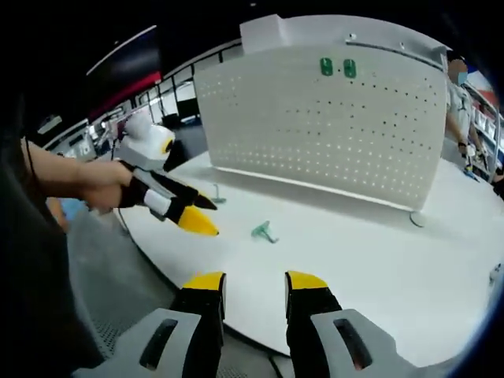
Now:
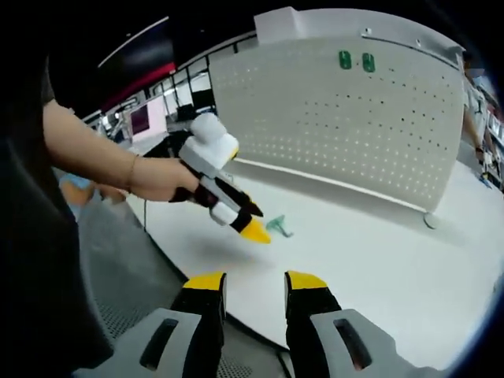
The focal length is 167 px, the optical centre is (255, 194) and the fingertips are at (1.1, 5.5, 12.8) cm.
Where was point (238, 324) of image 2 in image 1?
[229, 330]
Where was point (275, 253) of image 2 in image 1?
[263, 259]
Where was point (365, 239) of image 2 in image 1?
[351, 241]
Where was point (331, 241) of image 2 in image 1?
[316, 244]
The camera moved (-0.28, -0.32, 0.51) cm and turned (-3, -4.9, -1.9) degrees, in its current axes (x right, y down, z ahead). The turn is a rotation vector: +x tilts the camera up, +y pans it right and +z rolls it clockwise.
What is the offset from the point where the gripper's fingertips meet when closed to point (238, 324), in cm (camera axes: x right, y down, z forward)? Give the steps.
Match in image 1: (229, 330)
Lens distortion: too large to triangulate
Depth ≈ 18.1 cm
Right of the camera ≈ -2.3 cm
Down from the camera ≈ 18.0 cm
From the fingertips = (right, down, depth) - fingertips = (-2.3, 18.0, 18.1) - (1.1, 5.5, 12.8) = (-3.4, 12.5, 5.3) cm
Would the fingertips close on that exact spot? no
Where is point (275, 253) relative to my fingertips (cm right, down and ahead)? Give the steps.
Match in image 1: (263, 259)
Lens distortion: small
Without the rotation = (263, 259) rotated by (3, 4.9, 1.9) degrees = (275, 250)
Parallax in y = 250 - 253 = -3 px, too small to triangulate
Depth ≈ 27.2 cm
Right of the camera ≈ 3.5 cm
Down from the camera ≈ 10.1 cm
From the fingertips = (right, down, depth) - fingertips = (3.5, 10.1, 27.2) - (1.1, 5.5, 12.8) = (2.4, 4.6, 14.4) cm
Would the fingertips close on that exact spot? no
